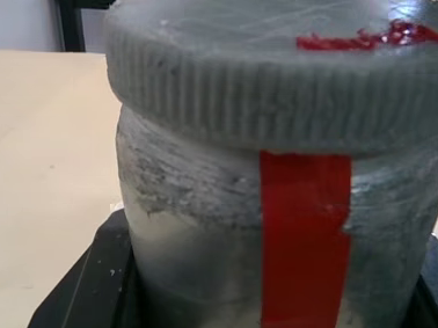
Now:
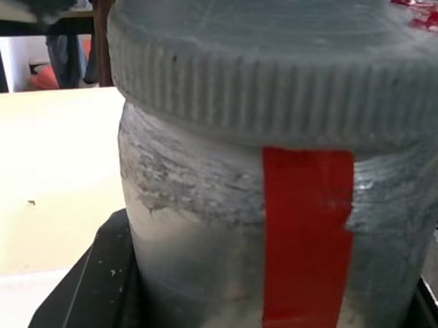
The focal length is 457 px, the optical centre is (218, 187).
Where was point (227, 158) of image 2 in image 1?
moved
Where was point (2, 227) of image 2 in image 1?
hidden
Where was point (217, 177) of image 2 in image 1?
moved
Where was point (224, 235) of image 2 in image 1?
moved
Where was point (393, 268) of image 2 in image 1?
on the gripper
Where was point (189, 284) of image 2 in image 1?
on the gripper
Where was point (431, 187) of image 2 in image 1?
on the gripper
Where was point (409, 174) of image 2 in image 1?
on the gripper
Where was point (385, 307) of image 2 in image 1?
on the gripper
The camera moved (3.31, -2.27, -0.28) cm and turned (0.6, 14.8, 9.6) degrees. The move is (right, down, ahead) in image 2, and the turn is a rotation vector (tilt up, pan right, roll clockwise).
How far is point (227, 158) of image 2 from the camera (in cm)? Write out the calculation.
Match in image 1: it moved, so can't triangulate
Depth by eye ≈ 5.3 cm
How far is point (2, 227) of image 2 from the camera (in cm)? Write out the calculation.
Match in image 1: hidden, so can't triangulate
Depth by eye ≈ 35.8 cm
